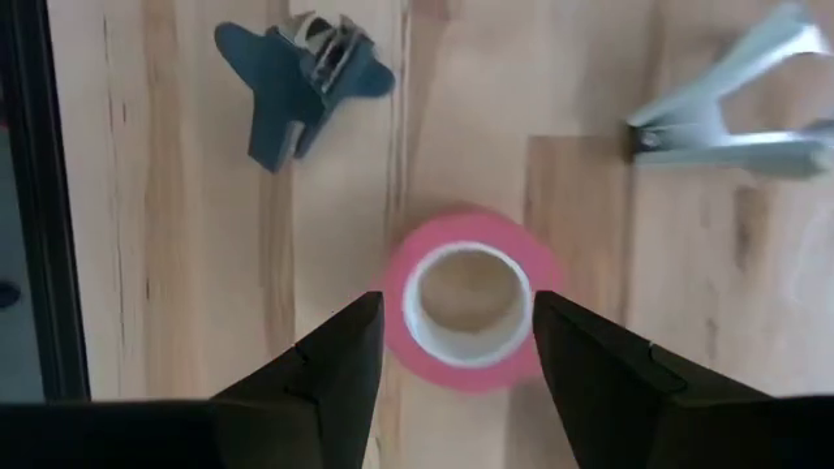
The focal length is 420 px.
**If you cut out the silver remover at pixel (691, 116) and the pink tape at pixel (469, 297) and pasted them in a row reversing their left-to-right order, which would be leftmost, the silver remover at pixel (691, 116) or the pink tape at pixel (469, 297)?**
the silver remover

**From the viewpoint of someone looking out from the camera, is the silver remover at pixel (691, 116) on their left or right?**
right

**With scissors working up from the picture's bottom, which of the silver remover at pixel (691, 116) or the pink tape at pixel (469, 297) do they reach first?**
the pink tape

